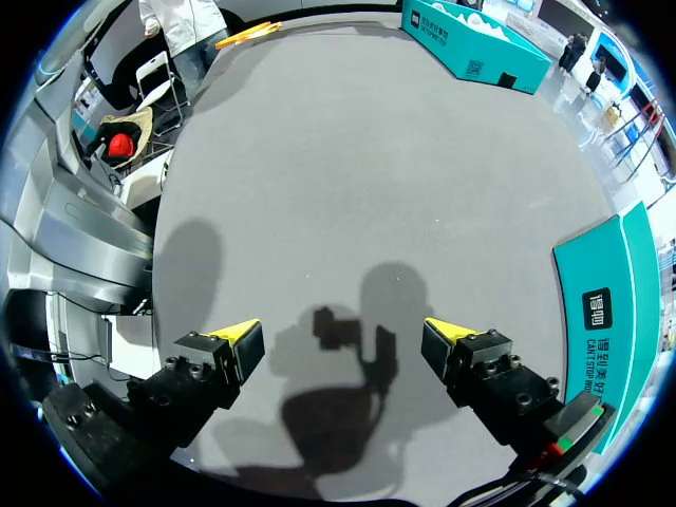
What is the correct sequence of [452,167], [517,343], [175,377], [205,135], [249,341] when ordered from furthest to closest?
[205,135] > [452,167] > [517,343] > [249,341] > [175,377]

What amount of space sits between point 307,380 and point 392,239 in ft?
0.611

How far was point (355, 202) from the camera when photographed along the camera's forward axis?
26.8 centimetres

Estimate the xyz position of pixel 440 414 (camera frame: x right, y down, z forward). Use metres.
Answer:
(0.114, 0.199, 0.185)

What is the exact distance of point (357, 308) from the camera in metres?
0.231

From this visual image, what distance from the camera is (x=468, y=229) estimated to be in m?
0.250

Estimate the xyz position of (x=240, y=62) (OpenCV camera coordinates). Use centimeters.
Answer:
(-28.5, -50.2, 42.3)

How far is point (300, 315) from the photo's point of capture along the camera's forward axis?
0.761 ft

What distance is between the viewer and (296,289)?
9.47 inches

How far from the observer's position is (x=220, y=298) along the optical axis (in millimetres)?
241

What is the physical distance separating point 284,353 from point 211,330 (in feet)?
0.330

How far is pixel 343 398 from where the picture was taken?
7.90 inches

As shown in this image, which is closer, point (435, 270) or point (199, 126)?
point (435, 270)

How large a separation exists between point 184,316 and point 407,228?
31.1 cm

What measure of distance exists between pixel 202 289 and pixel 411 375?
27.2cm

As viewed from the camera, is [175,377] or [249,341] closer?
[175,377]

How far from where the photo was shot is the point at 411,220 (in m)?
0.257

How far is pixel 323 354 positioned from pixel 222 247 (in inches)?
7.14

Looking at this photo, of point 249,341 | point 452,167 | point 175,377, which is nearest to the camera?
point 175,377

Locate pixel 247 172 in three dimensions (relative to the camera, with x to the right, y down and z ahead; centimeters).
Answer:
(-13.8, -10.2, 29.3)

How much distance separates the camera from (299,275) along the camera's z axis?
24.5cm

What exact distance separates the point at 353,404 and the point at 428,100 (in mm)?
471

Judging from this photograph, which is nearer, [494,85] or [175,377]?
[175,377]
